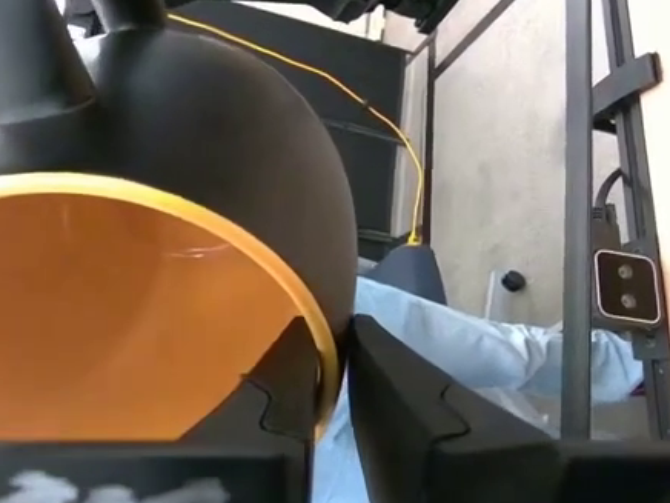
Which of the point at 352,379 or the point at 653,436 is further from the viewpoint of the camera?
the point at 653,436

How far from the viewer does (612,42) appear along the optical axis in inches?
15.94

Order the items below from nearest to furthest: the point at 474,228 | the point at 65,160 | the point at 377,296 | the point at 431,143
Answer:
1. the point at 65,160
2. the point at 377,296
3. the point at 474,228
4. the point at 431,143

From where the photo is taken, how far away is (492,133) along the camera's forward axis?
1844 mm

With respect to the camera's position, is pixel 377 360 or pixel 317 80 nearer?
pixel 377 360

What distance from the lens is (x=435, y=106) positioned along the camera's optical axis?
2.279 m

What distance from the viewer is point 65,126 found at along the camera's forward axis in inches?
2.99

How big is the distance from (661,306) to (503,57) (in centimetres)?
176.2

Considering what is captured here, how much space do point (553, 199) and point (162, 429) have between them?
5.099ft

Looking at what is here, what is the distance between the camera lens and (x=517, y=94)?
175.8 centimetres

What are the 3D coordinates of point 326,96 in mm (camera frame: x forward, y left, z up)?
(2316, 46, 722)

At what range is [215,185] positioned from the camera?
7.8 cm

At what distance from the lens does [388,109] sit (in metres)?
2.411

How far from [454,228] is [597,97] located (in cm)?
159.0

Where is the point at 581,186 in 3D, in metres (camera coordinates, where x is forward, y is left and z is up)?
(0.185, -0.087, 0.023)

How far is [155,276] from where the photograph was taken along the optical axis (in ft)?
0.486

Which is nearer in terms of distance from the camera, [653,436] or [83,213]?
[83,213]

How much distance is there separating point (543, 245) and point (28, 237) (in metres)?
1.555

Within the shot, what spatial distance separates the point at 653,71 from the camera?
0.365 m

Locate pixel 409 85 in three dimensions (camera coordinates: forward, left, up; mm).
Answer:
(2517, -362, 826)

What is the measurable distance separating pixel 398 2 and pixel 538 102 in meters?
1.156

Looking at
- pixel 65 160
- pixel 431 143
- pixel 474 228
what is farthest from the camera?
pixel 431 143
